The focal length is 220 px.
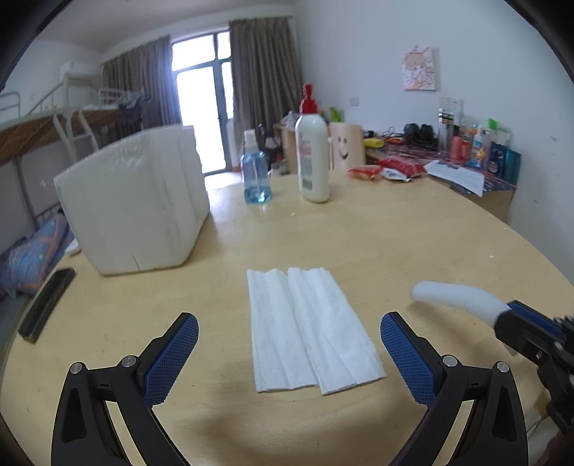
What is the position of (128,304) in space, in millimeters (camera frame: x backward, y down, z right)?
(-195, 62, -180)

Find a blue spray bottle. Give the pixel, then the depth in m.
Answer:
(255, 176), 0.360 m

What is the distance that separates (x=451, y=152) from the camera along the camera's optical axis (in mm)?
741

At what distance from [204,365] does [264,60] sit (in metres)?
3.817

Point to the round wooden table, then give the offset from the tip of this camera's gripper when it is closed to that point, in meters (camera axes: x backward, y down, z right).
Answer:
[359,237], offset (-0.139, -0.051, 0.089)

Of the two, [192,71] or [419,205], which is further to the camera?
[192,71]

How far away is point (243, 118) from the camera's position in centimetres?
291.2

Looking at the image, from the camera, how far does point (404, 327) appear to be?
0.088 metres

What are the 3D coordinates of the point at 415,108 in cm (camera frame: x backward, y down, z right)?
(-101.2, -89.1, 79.8)

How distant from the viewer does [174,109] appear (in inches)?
103.30

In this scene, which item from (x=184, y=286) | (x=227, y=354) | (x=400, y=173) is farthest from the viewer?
(x=400, y=173)

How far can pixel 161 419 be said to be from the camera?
102mm

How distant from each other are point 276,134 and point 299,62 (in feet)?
4.511

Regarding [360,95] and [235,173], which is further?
[235,173]

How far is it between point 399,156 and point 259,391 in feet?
2.750

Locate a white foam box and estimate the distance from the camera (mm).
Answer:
[136, 201], 188 mm

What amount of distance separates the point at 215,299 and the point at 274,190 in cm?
28.0

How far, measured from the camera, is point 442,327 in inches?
5.80

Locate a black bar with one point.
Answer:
(47, 305)

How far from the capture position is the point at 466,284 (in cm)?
18.0

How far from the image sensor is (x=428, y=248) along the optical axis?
9.39 inches

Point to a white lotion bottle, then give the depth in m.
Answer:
(313,154), 0.312 m
